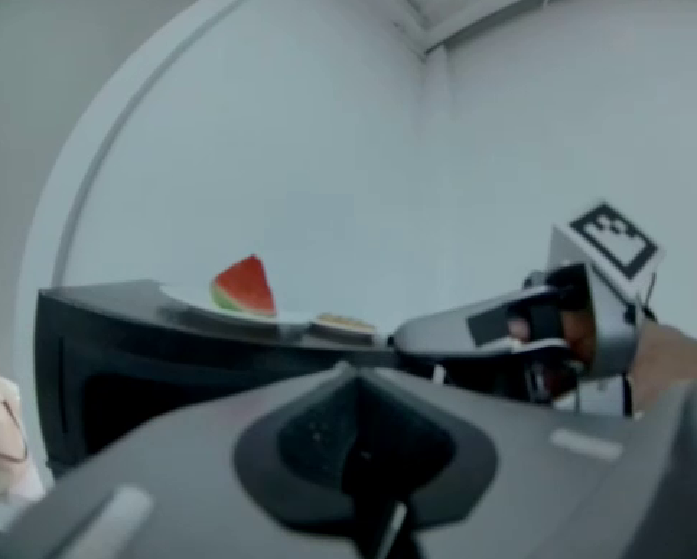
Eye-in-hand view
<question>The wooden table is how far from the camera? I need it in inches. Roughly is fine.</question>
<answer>I can't see the wooden table here.</answer>
